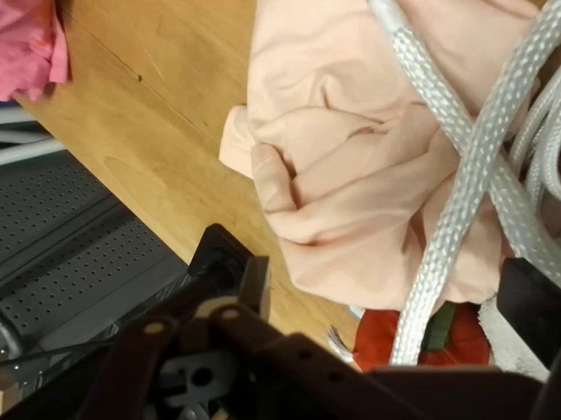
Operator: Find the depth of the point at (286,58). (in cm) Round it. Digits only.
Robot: 25
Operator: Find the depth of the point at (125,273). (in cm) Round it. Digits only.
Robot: 108
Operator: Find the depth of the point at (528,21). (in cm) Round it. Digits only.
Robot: 18
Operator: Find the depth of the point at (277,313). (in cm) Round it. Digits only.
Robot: 40
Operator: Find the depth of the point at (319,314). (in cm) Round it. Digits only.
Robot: 37
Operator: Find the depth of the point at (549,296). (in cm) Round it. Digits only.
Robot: 12
